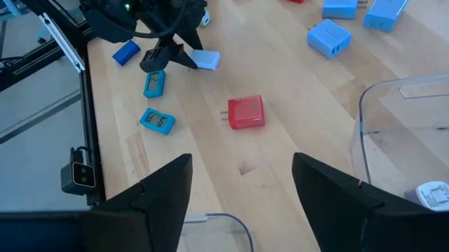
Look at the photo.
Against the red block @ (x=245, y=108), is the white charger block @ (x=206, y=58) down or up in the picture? Up
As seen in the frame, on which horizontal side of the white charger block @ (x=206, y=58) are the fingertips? Right
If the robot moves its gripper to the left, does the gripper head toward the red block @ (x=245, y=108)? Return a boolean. False
